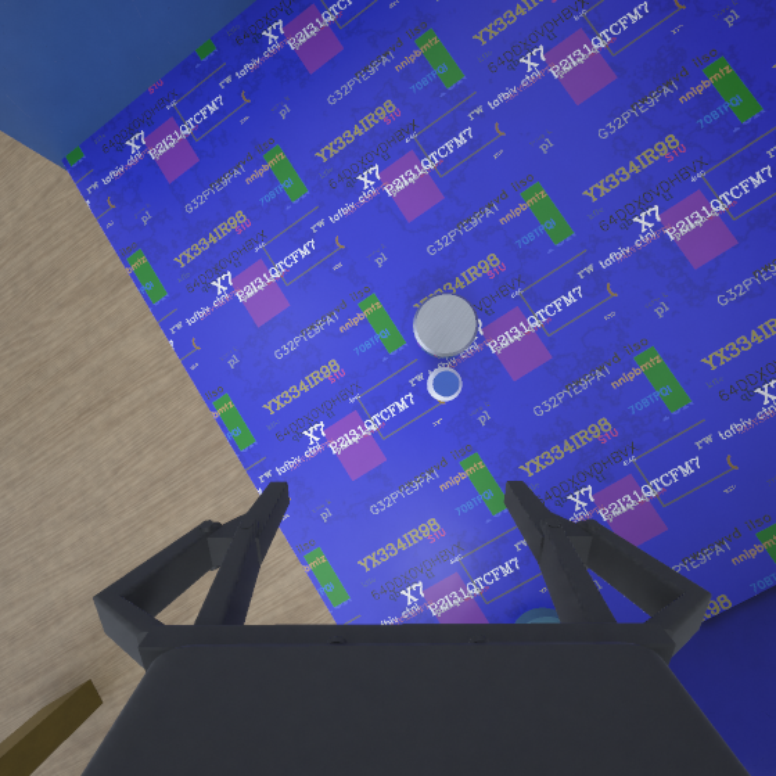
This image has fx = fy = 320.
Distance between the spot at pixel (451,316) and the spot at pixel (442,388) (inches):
4.2 inches
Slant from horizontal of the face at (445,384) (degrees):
0 degrees
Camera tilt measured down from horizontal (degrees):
84 degrees
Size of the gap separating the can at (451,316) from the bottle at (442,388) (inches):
0.6 inches
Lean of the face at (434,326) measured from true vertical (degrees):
90 degrees
